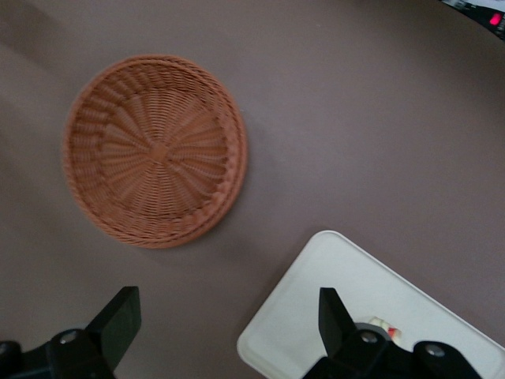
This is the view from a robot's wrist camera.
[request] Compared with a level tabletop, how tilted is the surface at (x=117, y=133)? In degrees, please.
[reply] 0°
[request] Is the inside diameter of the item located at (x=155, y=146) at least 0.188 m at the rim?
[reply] yes
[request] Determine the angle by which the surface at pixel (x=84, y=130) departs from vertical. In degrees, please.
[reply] 34°
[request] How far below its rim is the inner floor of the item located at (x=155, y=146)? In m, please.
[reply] 0.047 m
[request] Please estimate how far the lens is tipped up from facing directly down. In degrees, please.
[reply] 5°
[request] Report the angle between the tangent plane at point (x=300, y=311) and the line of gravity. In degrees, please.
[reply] 90°
